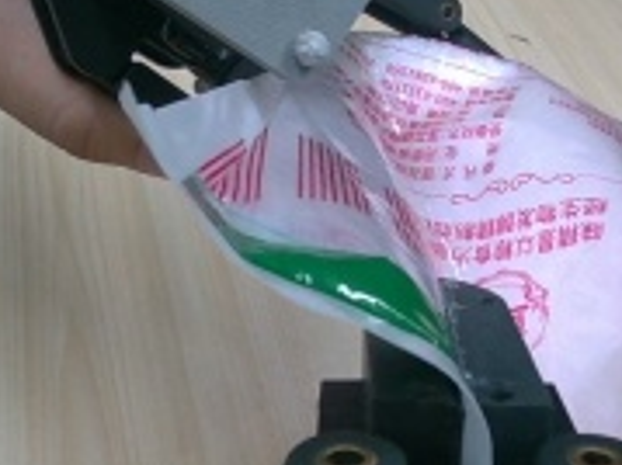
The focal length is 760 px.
(1) is the spot at pixel (484,320) nearer to camera compared to the spot at pixel (227,355)
a. No
b. Yes
Solution: b
(2) Calculate the distance from the spot at pixel (227,355) to the spot at pixel (484,320).
a. 85.5 cm
b. 10.7 cm
c. 21.4 cm
d. 42.8 cm
Solution: c
(3) Give me the range from the camera to the spot at pixel (543,459).
a. 12.9 cm
b. 7.1 cm
Solution: b
